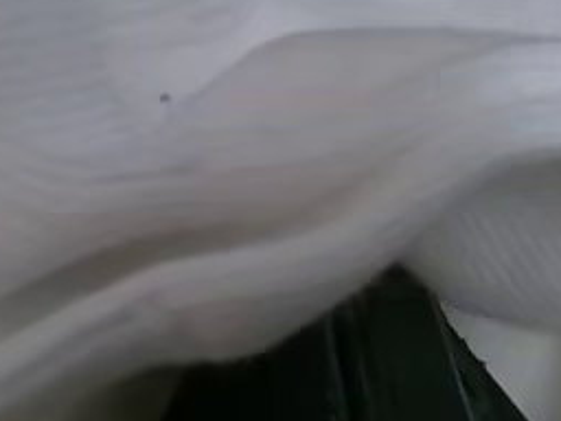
> Is point column 204, row 419 further away from the camera than point column 218, row 33?
[1] No
[2] Yes
1
> Kindly provide the distance between point column 204, row 419 and point column 321, row 338.
[1] 4.5 centimeters
[2] 2.2 centimeters
[3] 1.1 centimeters
[4] 9.1 centimeters
3
> What's the depth of point column 115, row 108 in this frame?
[1] 20.4 centimeters
[2] 7.7 centimeters
[3] 33.1 centimeters
[4] 12.5 centimeters
2
> How far is point column 470, row 406 located from point column 419, row 384?
0.4 centimeters
> What's the depth of point column 321, row 338 in this frame?
[1] 16.9 centimeters
[2] 10.8 centimeters
[3] 4.4 centimeters
[4] 6.9 centimeters
4
> How far is it from point column 115, row 108 over to point column 441, row 389?
[1] 3.7 centimeters
[2] 16.3 centimeters
[3] 6.0 centimeters
[4] 9.9 centimeters
1
> Where along the depth axis is point column 470, row 406, counting from the camera?
[1] 6.8 centimeters
[2] 14.7 centimeters
[3] 3.1 centimeters
[4] 31.8 centimeters
1
